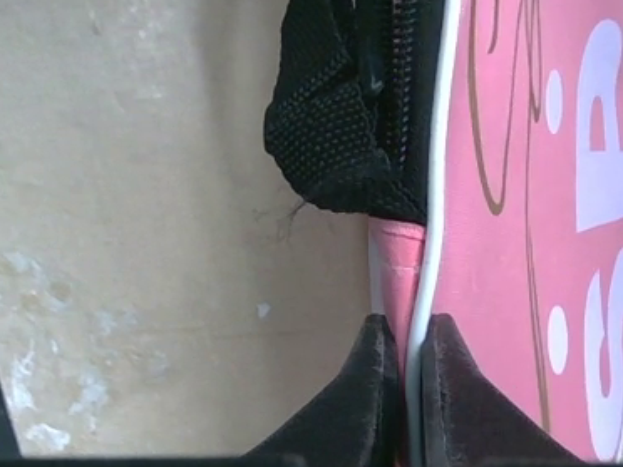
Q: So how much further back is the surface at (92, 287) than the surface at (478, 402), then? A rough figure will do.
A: The additional distance from the camera to the surface at (92, 287), beyond the surface at (478, 402), is 19 cm.
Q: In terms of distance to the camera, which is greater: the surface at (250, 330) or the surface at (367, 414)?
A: Depth comparison of the surface at (250, 330) and the surface at (367, 414): the farther is the surface at (250, 330).
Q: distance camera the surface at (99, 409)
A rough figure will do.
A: The surface at (99, 409) has a depth from the camera of 28 cm.
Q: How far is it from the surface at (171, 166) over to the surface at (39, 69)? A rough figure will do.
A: Measured point to point, the surface at (171, 166) and the surface at (39, 69) are 6 cm apart.
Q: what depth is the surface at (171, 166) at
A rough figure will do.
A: The surface at (171, 166) has a depth from the camera of 29 cm.
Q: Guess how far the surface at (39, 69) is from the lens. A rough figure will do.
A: The scene depth at the surface at (39, 69) is 28 cm.
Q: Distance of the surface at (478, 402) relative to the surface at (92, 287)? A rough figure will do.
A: Straight-line distance, the surface at (92, 287) to the surface at (478, 402): 22 cm.
